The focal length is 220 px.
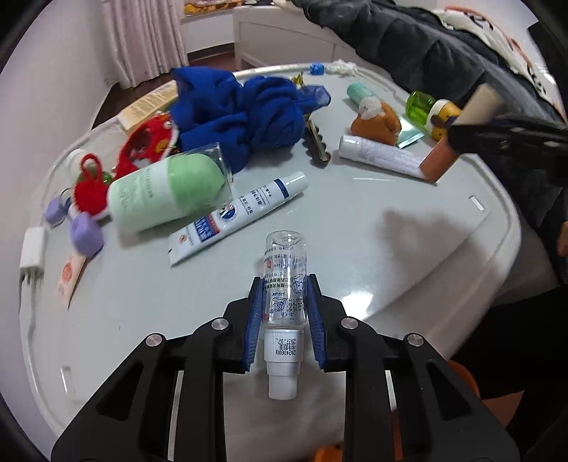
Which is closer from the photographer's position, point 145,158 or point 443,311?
point 443,311

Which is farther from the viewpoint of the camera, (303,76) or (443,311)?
(303,76)

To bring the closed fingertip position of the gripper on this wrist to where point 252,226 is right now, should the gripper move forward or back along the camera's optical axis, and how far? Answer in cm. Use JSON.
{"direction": "forward", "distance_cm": 2.9}

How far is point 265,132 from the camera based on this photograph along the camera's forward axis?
165mm

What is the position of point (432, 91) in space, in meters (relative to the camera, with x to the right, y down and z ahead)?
(0.277, -0.264, 0.279)

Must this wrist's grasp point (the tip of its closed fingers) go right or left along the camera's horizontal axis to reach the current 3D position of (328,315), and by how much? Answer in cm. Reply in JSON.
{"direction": "right", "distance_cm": 1.8}

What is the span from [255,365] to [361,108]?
0.245 metres

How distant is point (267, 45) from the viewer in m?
0.705

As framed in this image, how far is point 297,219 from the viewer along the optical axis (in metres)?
0.164

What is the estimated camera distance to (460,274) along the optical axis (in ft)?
0.462

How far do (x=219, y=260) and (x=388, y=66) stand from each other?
1.624 ft

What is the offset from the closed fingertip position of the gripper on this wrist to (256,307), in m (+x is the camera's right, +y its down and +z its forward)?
(-0.013, 0.001, -0.034)

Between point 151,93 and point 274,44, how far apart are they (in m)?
0.730

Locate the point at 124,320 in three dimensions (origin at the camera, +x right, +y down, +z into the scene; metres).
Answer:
(-0.117, 0.065, 0.116)

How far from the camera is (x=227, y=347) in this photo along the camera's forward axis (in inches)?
2.68

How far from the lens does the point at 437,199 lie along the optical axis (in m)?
0.180

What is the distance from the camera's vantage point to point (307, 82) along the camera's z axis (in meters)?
0.288

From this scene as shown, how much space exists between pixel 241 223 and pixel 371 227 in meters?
0.099

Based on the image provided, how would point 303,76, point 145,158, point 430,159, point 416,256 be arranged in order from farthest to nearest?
1. point 303,76
2. point 145,158
3. point 416,256
4. point 430,159

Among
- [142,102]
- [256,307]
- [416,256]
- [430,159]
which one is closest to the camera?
[256,307]

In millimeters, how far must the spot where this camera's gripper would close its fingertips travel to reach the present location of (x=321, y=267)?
30

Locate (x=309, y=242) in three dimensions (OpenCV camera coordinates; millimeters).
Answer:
(16, 8, 154)

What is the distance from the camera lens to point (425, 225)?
6.46 inches

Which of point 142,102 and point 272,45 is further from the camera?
point 272,45

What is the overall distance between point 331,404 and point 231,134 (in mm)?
206

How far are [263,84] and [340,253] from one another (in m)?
0.149

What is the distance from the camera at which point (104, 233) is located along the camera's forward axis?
0.495 ft
